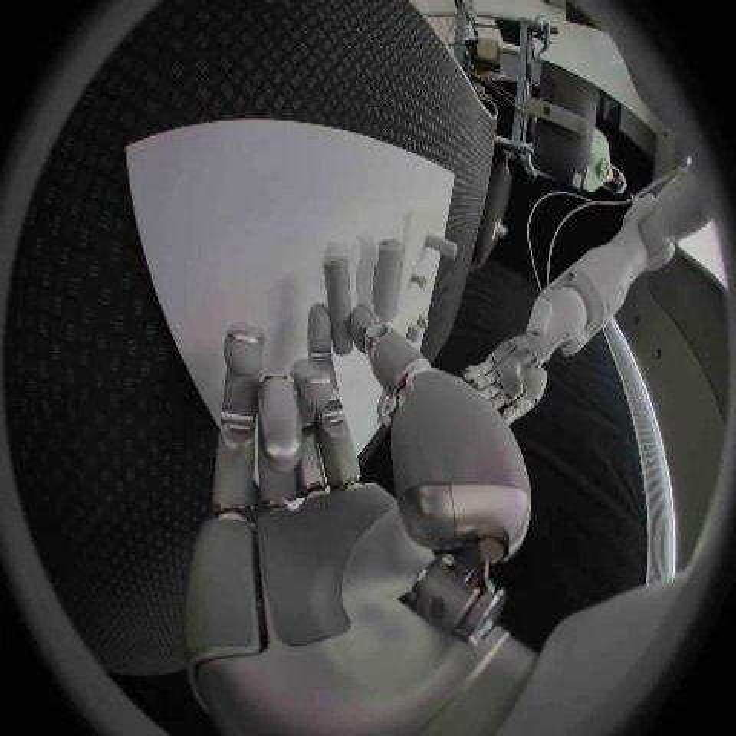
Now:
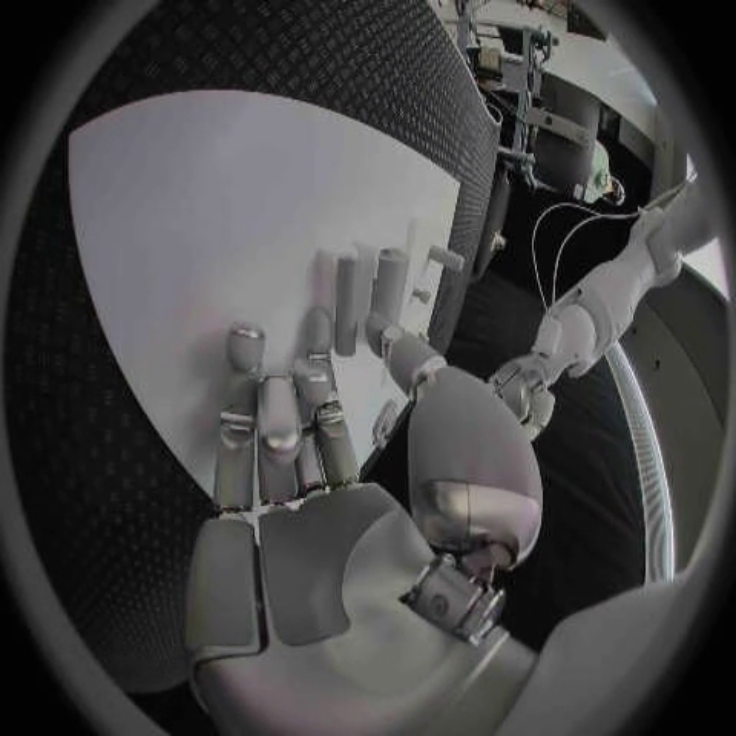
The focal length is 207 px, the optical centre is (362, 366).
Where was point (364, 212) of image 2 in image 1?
[366, 209]
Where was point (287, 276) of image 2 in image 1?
[304, 264]
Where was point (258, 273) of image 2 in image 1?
[282, 261]
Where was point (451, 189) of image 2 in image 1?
[447, 183]
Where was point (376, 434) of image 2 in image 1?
[379, 411]
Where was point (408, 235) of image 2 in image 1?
[405, 226]
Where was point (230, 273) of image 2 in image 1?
[261, 261]
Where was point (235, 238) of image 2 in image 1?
[265, 233]
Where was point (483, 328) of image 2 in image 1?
[485, 316]
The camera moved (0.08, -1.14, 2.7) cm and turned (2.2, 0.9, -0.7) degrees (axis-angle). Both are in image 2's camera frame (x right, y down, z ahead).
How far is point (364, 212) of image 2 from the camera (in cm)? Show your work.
Same point in image 1: (366, 209)
Lens distortion: too large to triangulate
Depth by eye ≈ 13.3 cm
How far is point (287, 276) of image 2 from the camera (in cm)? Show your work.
Same point in image 1: (304, 264)
Lens distortion: too large to triangulate
Depth by eye ≈ 10.8 cm
